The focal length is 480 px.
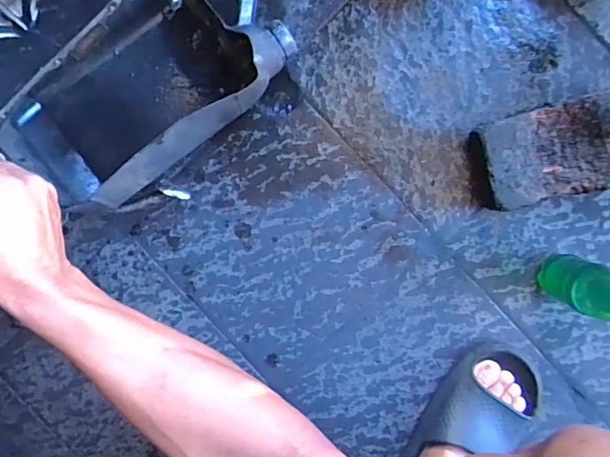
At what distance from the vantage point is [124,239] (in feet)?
2.149

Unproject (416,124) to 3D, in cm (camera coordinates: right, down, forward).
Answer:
(13.7, -12.9, 59.5)

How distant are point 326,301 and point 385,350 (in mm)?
100

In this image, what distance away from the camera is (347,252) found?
622mm

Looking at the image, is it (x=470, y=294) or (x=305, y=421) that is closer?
(x=305, y=421)

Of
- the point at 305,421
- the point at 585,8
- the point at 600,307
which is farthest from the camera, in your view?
the point at 585,8

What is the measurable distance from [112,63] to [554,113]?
53.3cm

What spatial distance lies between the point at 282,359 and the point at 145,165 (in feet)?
1.007

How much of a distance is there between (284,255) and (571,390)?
1.330 feet

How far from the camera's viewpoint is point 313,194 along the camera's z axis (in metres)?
0.619

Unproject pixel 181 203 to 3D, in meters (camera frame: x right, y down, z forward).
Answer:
(-0.163, -0.033, 0.638)

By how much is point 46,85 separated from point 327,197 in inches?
14.47

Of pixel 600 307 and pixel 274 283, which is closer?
pixel 600 307

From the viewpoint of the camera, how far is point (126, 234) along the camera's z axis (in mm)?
654

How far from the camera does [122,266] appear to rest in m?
0.658

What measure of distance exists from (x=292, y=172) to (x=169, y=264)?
0.682 ft

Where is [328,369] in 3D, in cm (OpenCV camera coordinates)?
(3.2, 18.8, 64.3)

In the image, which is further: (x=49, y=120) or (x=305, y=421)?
(x=49, y=120)

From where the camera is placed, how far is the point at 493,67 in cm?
57.8

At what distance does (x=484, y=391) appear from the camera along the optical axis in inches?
22.94

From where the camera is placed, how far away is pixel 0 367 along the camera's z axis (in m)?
0.692

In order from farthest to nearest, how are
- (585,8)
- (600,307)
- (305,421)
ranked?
(585,8) → (600,307) → (305,421)

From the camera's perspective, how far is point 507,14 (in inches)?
22.57
